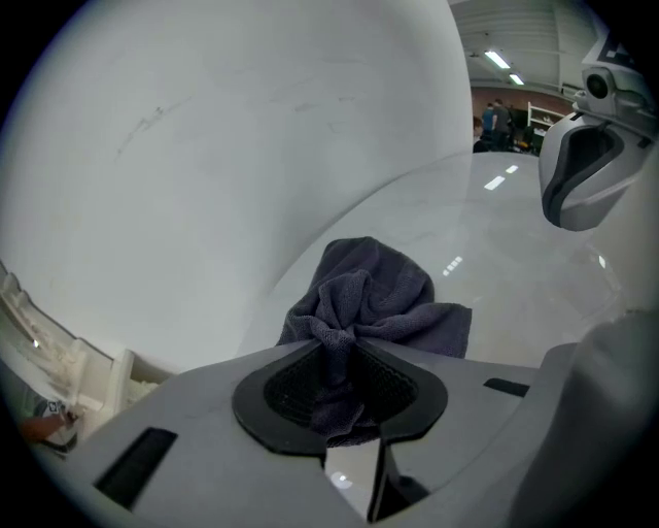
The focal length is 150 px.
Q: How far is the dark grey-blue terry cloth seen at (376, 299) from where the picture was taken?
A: approximately 4.6 inches
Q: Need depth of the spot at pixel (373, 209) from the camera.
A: approximately 10.2 inches
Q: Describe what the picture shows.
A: A gripper with black pads pinches a dark grey-blue cloth over a glossy white surface, with another robot gripper at the right and people in the background.
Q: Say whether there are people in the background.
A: Yes, there are.
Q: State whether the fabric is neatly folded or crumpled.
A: Crumpled and bunched up.
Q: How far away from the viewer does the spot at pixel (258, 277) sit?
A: approximately 11.2 inches
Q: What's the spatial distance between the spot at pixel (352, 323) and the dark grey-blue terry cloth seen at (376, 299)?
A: approximately 1.0 inches
